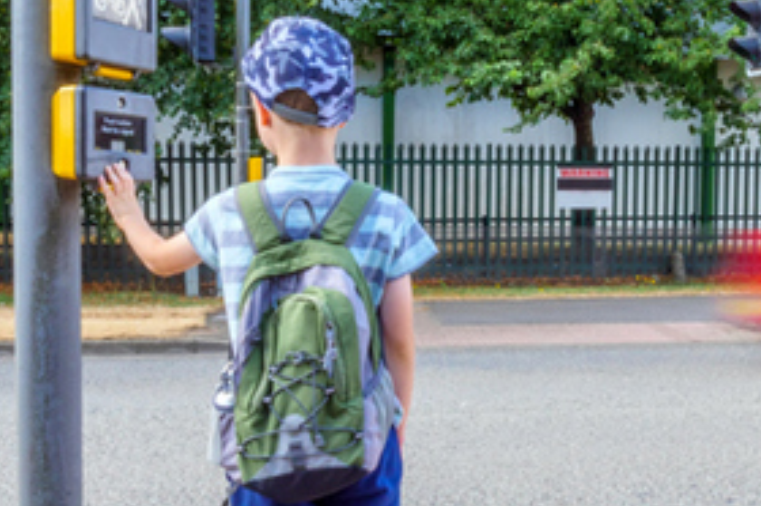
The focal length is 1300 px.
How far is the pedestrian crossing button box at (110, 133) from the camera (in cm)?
324.8
